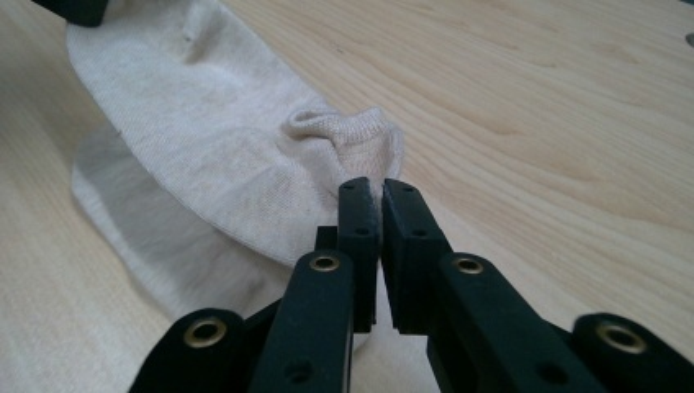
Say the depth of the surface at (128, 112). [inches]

Approximately 5.3 inches.

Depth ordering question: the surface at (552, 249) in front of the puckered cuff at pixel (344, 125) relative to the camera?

no

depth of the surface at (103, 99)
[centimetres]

The camera is 13.7 centimetres from the surface at (103, 99).

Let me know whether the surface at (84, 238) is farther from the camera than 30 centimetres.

no

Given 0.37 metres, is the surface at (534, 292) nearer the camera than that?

yes

